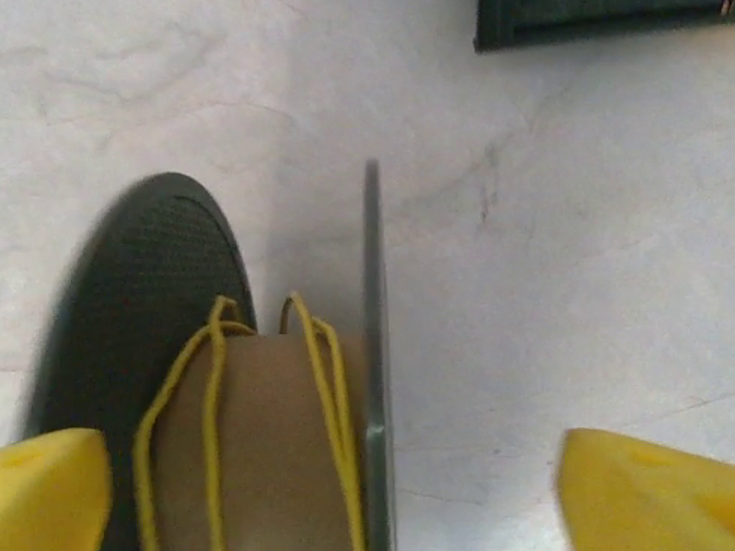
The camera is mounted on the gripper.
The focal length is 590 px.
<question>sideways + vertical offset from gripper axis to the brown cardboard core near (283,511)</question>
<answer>Left: 1.1 cm, down: 5.3 cm</answer>
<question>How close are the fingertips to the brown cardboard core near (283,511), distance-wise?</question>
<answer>Approx. 6.4 cm</answer>
